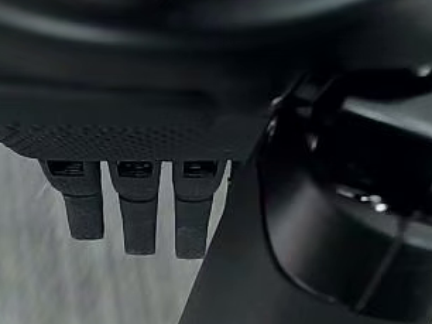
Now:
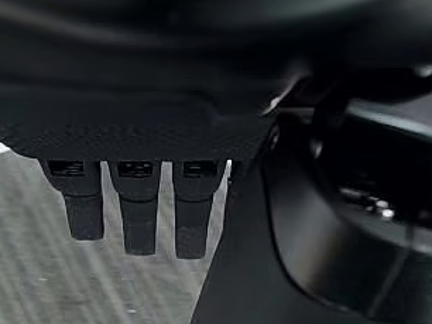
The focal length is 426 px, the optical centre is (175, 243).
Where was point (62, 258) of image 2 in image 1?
hidden
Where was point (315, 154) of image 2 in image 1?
on the gripper
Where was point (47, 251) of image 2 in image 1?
hidden
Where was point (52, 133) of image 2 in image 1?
on the gripper
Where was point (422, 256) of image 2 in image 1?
on the gripper
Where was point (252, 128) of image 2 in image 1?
on the gripper
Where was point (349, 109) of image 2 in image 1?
on the gripper
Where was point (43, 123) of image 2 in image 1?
on the gripper
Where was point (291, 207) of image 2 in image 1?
on the gripper
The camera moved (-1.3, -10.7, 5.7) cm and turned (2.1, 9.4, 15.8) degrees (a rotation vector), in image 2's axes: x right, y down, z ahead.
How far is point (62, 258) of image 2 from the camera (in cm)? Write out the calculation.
Match in image 1: hidden, so can't triangulate
Estimated depth ≈ 59.3 cm
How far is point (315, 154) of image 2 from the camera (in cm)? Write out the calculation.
Match in image 1: it moves with the camera, so can't triangulate
Estimated depth ≈ 6.0 cm
